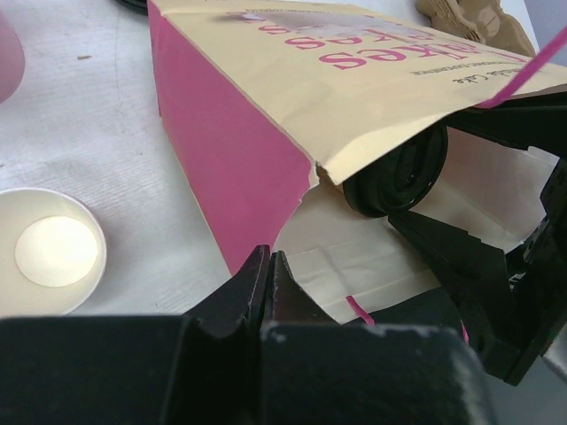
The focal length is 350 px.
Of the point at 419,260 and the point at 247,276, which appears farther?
the point at 419,260

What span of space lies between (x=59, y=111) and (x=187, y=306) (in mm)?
220

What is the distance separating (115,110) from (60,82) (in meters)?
0.051

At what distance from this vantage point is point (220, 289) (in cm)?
9.7

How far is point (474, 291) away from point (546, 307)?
0.114 feet

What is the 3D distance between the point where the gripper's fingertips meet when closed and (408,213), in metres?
0.134

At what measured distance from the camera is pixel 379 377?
0.030 metres

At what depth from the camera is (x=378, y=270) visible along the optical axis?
0.794ft

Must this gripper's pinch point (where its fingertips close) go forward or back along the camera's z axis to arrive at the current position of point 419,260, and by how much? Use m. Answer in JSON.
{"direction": "forward", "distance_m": 0.097}

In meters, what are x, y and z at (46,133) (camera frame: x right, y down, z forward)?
(-0.213, -0.075, 0.312)

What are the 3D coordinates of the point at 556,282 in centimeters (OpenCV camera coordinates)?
(11.7, 2.8, 14.7)

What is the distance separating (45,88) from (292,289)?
336 millimetres

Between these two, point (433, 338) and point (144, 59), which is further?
point (144, 59)

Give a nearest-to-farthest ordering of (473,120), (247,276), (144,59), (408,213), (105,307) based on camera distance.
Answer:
(247,276) → (473,120) → (408,213) → (105,307) → (144,59)

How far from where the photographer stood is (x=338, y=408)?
29mm

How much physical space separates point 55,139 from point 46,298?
14.3 cm

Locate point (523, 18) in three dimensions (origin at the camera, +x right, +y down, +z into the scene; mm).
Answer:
(422, -347, 603)

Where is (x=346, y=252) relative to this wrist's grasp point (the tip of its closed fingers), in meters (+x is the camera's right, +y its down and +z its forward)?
(0.052, 0.009, 0.103)

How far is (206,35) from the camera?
184mm

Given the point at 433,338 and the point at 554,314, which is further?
the point at 554,314

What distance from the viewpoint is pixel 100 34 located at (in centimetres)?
33.5

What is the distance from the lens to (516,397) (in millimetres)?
531

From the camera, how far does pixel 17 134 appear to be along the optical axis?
0.303m

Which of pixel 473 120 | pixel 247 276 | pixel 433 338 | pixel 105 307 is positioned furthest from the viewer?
pixel 105 307

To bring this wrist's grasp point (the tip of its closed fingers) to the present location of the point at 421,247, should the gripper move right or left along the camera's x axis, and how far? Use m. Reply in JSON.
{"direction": "right", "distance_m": 0.093}

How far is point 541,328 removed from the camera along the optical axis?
0.481ft
